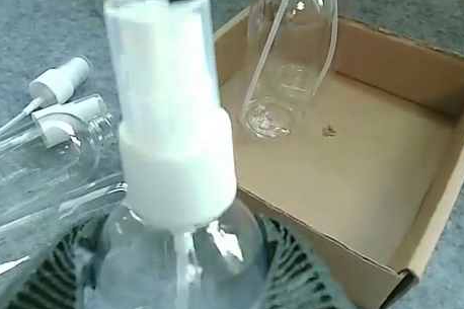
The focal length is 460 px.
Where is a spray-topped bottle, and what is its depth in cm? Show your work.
Position in the image: (289, 55)
Endpoints: (250, 9), (332, 18)
Apparent span = √((332 - 250)² + (18 - 9)²) = 82 px
Physical span ≈ 4.1 cm
Depth = focal length · physical span / apparent span = 460 · 4.1 / 82 = 23.0 cm
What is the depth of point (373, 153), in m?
0.266
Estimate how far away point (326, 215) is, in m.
0.237
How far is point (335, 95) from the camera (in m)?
0.301
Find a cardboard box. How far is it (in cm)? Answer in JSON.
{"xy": [368, 176], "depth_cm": 25.4}
